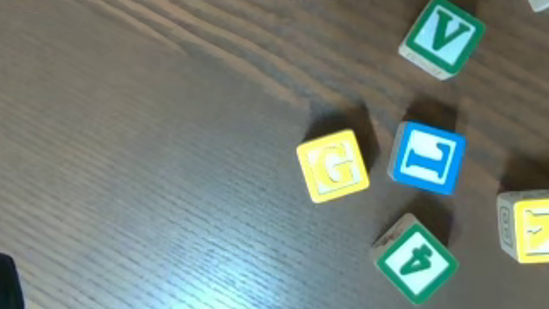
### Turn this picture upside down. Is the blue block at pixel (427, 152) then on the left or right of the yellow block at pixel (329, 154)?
left

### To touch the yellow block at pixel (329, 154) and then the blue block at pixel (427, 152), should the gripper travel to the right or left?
right

